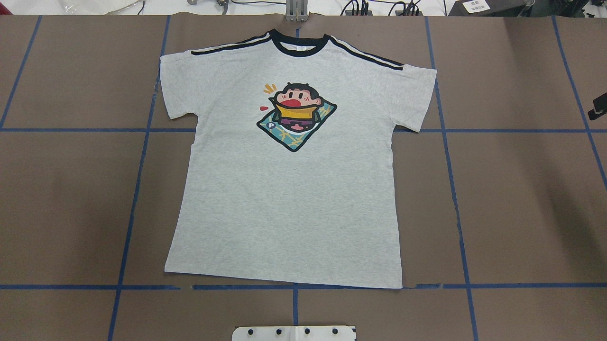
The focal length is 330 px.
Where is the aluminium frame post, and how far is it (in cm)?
(296, 10), 98.7 cm
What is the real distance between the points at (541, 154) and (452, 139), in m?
0.237
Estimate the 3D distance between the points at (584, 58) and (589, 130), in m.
0.250
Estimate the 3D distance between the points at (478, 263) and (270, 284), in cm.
49.2
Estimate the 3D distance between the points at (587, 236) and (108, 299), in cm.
113.9
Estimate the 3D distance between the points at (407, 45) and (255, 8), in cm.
56.0
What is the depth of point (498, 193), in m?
0.845
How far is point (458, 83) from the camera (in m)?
0.957
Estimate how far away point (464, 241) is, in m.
0.796
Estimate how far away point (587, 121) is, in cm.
92.6
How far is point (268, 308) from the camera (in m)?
0.740
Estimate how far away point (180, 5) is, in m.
1.193
